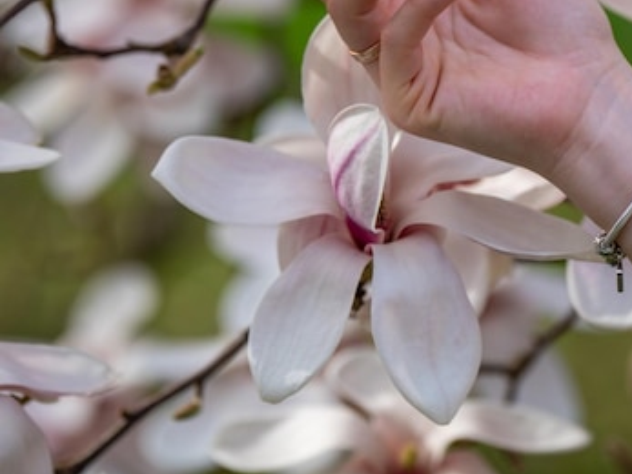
Query: What's the magnolia flower @ (363, 237)'s width?
Result: 13.2 centimetres
Query: Estimate depth: the magnolia flower @ (363, 237).
Result: 97.2 centimetres
